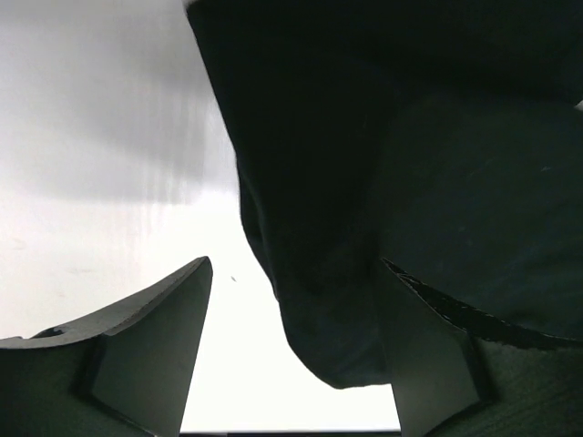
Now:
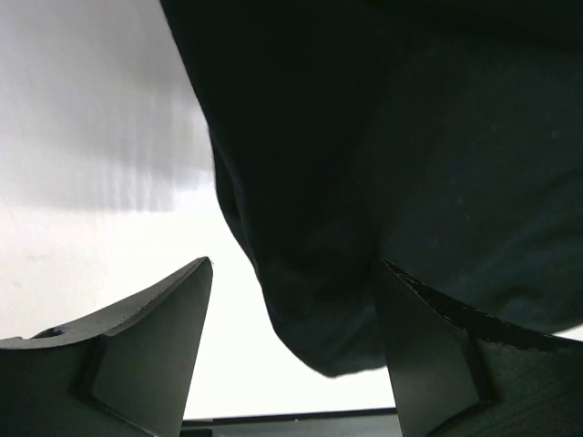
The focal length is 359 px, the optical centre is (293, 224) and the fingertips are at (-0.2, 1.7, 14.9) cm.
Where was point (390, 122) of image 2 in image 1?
[395, 156]
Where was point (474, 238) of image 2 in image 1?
[475, 261]
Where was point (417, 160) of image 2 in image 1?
[420, 189]
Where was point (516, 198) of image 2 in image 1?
[514, 225]
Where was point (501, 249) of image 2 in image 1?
[502, 272]
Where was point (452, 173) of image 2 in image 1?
[452, 201]
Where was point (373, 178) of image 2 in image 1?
[380, 203]
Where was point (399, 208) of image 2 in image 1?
[404, 230]
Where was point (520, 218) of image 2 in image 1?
[519, 244]
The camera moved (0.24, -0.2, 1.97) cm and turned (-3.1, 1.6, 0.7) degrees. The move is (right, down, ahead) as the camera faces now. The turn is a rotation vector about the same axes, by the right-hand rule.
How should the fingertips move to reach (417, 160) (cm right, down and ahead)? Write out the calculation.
In image 1: (420, 189)
Lens distortion: small
Without the rotation = (420, 189) rotated by (3.1, -1.6, -0.7) degrees = (409, 168)
Parallax in x = 409 - 417 = -8 px, too small to triangulate
Depth: about 14.3 cm
Right of the camera = (x - centre x) * depth / focal length = (417 - 293) * 14.3 / 359 = 4.9 cm
Down from the camera = (y - centre y) * depth / focal length = (160 - 224) * 14.3 / 359 = -2.5 cm
From the fingertips = (right, down, depth) - fingertips = (4.9, -2.5, 14.3) - (-0.2, 1.7, 14.9) = (5.1, -4.2, -0.6) cm
If I closed now, would that point be between the fingertips? no
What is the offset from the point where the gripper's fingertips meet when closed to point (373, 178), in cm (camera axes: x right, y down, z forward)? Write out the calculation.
In image 1: (380, 203)
Lens distortion: small
Without the rotation = (380, 203) rotated by (3.1, -1.6, -0.7) degrees = (369, 183)
Parallax in y = 183 - 178 = 5 px, too small to triangulate
Depth: about 14.3 cm
Right of the camera = (x - centre x) * depth / focal length = (373 - 293) * 14.3 / 359 = 3.2 cm
Down from the camera = (y - centre y) * depth / focal length = (178 - 224) * 14.3 / 359 = -1.8 cm
From the fingertips = (right, down, depth) - fingertips = (3.2, -1.8, 14.3) - (-0.2, 1.7, 14.9) = (3.4, -3.5, -0.6) cm
If I closed now, would that point be between the fingertips? no
